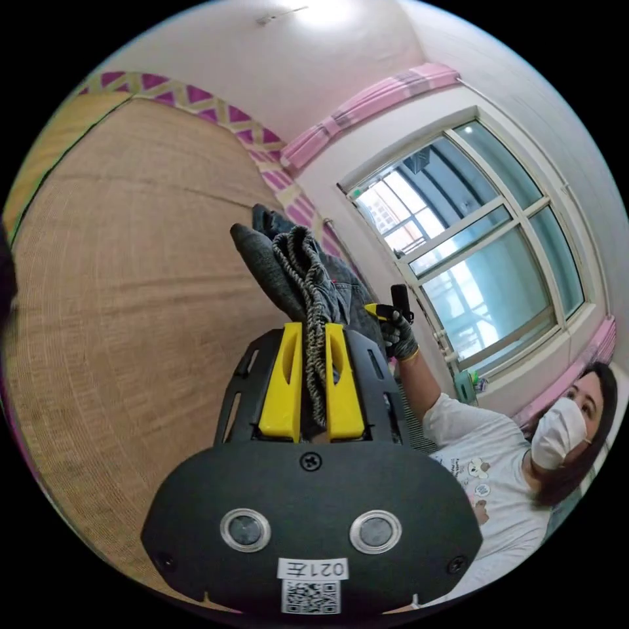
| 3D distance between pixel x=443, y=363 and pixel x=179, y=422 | 142 cm. |
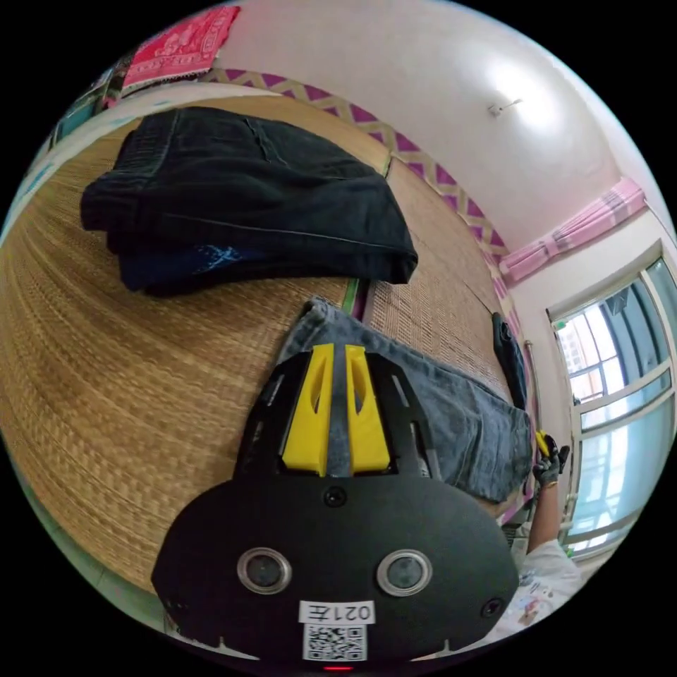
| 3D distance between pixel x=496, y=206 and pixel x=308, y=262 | 186 cm. |
